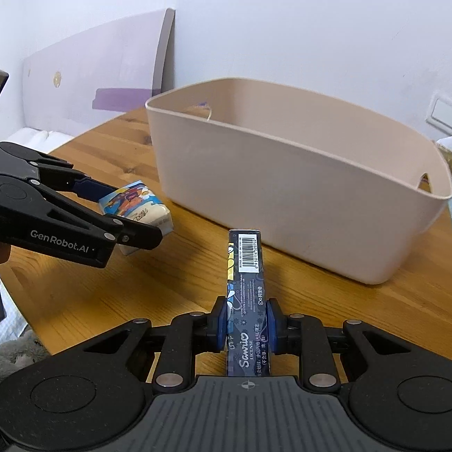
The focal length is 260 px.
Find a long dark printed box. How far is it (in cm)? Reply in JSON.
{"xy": [247, 325], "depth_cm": 12.4}
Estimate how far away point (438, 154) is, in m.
0.21
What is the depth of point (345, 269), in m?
0.22
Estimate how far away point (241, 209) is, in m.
0.23
